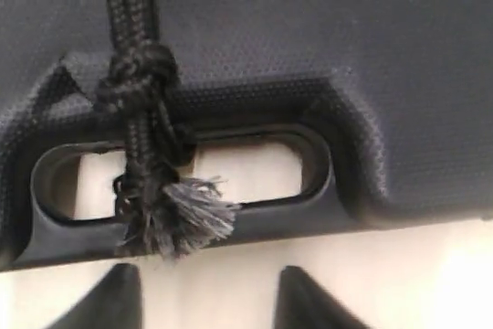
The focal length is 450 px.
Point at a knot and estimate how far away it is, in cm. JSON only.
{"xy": [140, 72], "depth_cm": 11.9}
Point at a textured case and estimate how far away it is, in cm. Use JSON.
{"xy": [393, 87], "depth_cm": 12.9}
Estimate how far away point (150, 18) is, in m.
0.123
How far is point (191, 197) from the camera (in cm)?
12.2
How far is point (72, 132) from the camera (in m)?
0.126
